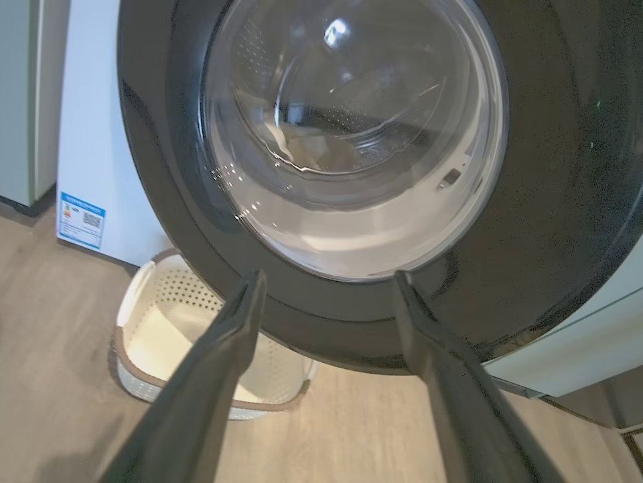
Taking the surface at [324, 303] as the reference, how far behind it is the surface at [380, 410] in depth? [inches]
about 14.5 inches
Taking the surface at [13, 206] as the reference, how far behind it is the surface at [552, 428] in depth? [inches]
about 20.1 inches
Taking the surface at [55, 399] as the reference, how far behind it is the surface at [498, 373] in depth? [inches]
about 18.3 inches
